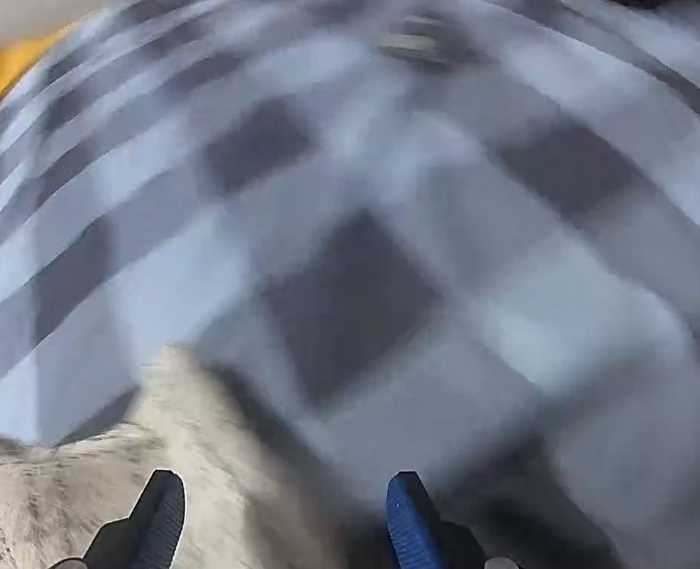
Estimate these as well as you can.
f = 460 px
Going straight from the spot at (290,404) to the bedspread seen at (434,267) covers 9.2 centimetres.
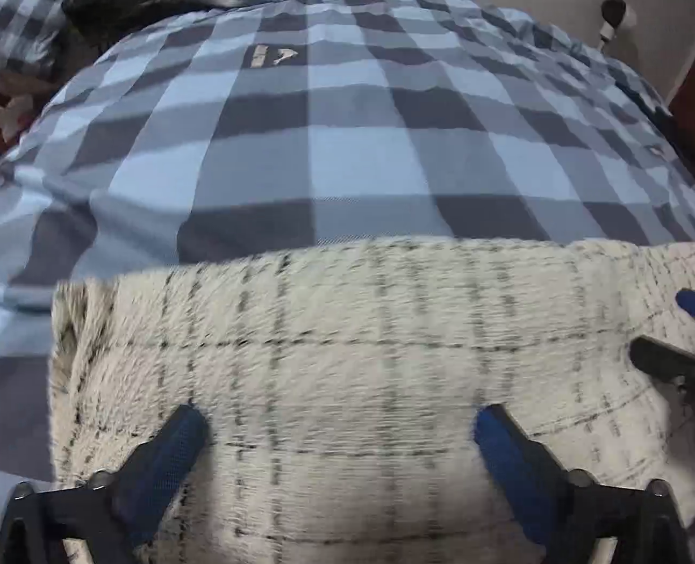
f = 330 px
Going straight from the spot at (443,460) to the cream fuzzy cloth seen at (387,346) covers 4.6 centimetres.
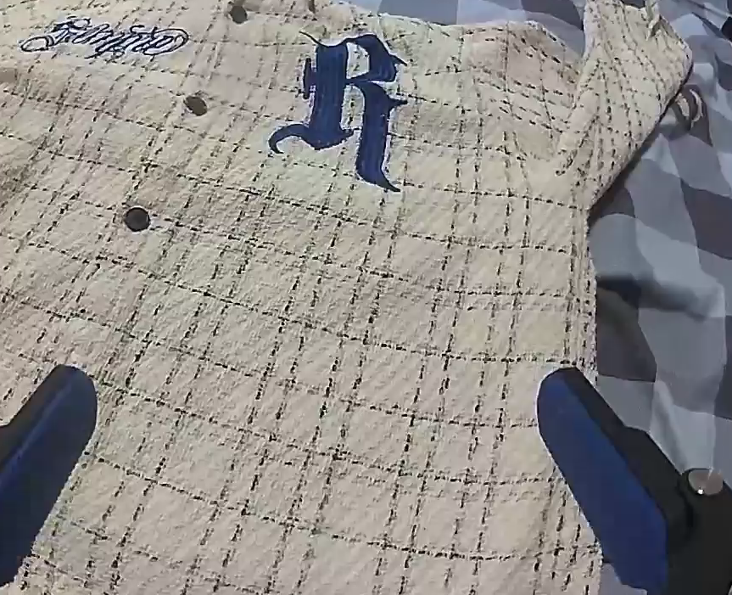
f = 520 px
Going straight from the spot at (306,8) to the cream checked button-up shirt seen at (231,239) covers 20.4 centimetres.
